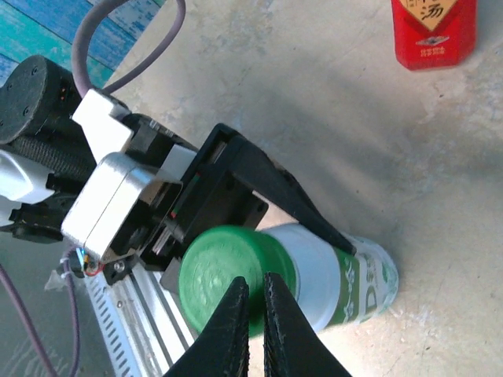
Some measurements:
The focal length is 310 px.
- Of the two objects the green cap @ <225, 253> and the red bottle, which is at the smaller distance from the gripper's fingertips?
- The green cap
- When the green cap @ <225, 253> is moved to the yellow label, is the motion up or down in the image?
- Up
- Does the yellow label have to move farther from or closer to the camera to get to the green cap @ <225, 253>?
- Closer
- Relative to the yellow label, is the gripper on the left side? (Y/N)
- Y
